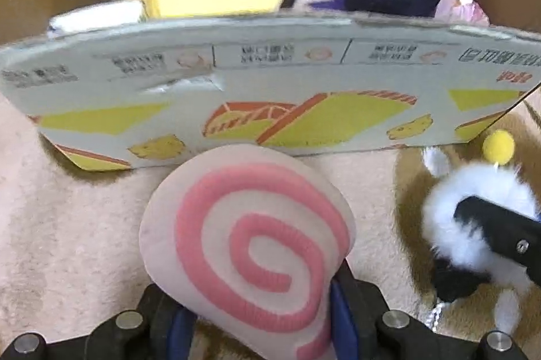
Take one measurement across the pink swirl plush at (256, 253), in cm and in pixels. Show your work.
True size ~ 5.2 cm
Opposite edges: (212, 322), (311, 169)
Size in pixels = sqrt((311 - 212)**2 + (322 - 169)**2) = 182 px
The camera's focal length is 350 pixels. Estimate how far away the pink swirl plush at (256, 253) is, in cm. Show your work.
Depth = focal length * true size / size in pixels = 350 * 5.2 / 182 = 10.0 cm
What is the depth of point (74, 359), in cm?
6.6
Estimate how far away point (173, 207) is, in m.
0.089
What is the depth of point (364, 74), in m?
0.119
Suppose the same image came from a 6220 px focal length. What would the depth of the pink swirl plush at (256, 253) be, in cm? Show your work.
Depth = focal length * true size / size in pixels = 6220 * 5.2 / 182 = 177.7 cm
